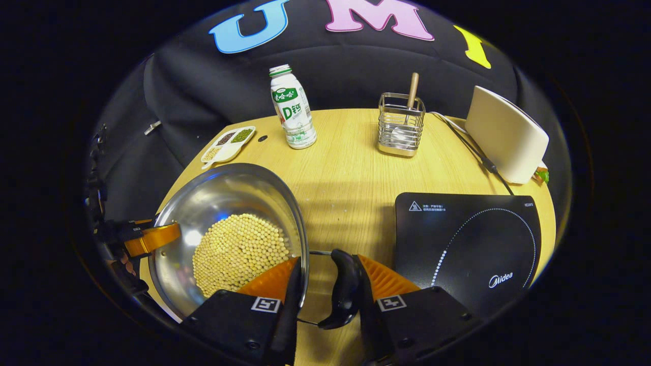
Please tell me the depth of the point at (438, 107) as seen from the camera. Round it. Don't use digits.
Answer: Forty-five centimetres
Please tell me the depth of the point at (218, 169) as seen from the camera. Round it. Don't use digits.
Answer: Nineteen centimetres
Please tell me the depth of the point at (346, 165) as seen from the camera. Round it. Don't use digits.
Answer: Twenty-eight centimetres
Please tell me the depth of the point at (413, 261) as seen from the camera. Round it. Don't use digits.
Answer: Twelve centimetres
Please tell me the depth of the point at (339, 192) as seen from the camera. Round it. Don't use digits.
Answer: Twenty-five centimetres
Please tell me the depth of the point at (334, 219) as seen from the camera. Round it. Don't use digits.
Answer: Twenty-two centimetres
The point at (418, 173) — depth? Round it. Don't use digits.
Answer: Twenty-four centimetres
